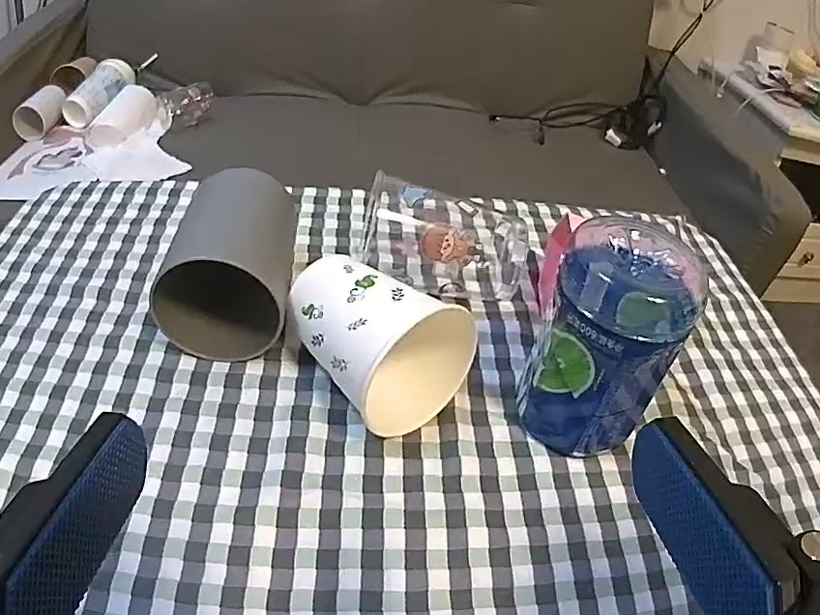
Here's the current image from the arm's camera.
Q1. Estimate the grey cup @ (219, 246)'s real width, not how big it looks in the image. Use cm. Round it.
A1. 7 cm wide.

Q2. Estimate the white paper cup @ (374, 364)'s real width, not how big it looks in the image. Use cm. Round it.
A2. 6 cm wide.

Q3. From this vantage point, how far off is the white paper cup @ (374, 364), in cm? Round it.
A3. That's 25 cm.

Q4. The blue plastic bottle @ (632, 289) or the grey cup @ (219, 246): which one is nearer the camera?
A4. The blue plastic bottle, by the look of it.

